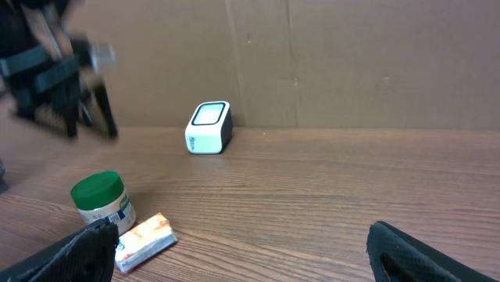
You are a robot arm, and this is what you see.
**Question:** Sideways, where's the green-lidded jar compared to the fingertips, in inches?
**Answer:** Left: 7.9 inches

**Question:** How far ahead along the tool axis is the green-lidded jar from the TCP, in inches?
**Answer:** About 8.1 inches

